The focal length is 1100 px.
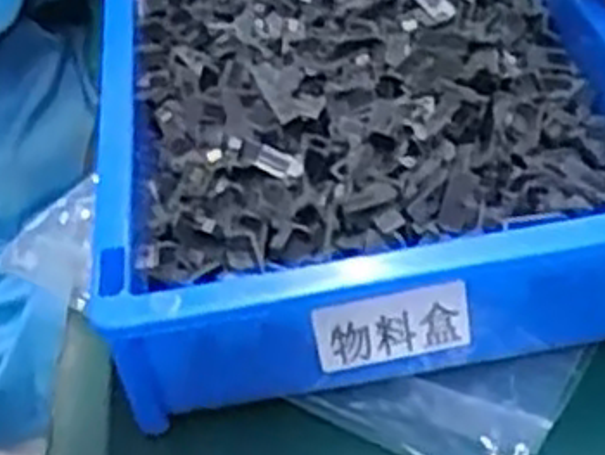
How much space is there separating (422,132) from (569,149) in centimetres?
5.7

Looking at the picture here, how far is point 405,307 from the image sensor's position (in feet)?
1.18

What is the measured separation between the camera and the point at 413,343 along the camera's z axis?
37.0 cm

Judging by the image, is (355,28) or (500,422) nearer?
(500,422)

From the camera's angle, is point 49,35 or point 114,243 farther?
point 49,35

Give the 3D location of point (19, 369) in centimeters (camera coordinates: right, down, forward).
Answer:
(-18.6, 9.3, 73.4)

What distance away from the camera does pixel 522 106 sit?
44.0 centimetres

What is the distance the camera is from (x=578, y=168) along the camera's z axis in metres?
0.42

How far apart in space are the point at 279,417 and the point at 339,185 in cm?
8.6

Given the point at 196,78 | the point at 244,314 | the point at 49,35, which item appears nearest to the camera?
the point at 244,314

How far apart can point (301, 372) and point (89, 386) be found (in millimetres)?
84

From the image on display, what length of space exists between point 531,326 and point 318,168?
9.6 cm

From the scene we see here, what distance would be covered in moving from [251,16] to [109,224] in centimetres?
18.6

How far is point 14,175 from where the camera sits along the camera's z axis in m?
0.73

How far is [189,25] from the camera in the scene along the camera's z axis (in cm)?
52.4

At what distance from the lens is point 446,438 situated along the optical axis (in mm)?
373

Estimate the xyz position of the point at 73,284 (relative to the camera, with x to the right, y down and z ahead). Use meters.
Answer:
(-0.093, 0.023, 0.451)

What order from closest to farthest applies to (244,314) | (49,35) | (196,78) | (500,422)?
(244,314)
(500,422)
(196,78)
(49,35)

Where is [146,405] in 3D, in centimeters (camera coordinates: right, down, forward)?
(-5.3, 6.0, 37.7)

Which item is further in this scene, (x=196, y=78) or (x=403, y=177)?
(x=196, y=78)

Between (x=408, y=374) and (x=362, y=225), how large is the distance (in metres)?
0.05

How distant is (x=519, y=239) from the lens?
1.116 feet

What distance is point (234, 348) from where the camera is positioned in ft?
1.19
